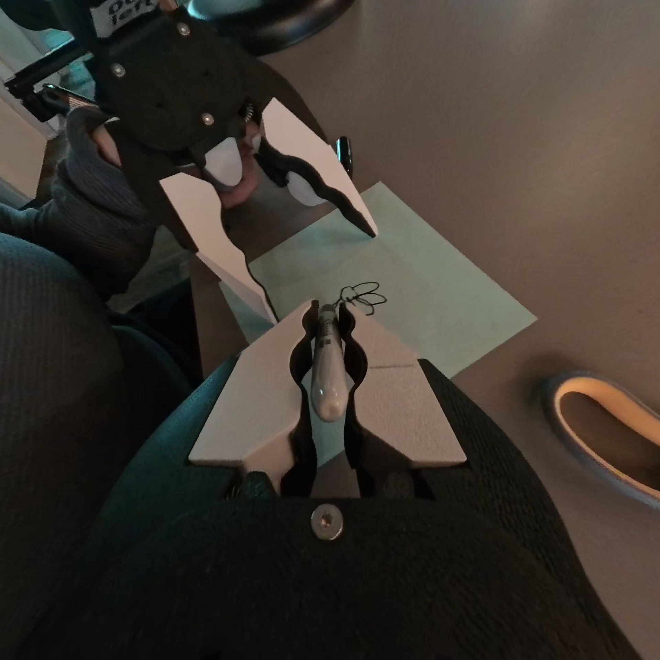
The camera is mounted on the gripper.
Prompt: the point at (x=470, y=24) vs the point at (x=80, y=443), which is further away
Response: the point at (x=470, y=24)

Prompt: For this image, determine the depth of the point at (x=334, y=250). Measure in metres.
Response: 0.209 metres

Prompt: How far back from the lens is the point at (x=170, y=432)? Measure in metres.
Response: 0.071 metres

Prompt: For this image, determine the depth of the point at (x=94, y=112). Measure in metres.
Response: 0.204 metres

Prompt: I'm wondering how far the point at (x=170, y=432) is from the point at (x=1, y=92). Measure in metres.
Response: 3.428 metres

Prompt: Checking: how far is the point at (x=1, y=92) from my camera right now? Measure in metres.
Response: 1.963 metres

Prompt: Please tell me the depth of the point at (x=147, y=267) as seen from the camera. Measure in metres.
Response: 1.418 metres

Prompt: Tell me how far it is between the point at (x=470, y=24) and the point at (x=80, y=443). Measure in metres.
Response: 0.502 metres

